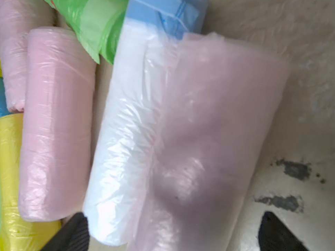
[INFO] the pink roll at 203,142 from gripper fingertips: 36 mm
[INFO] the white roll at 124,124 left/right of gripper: left
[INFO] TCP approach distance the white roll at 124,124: 46 mm
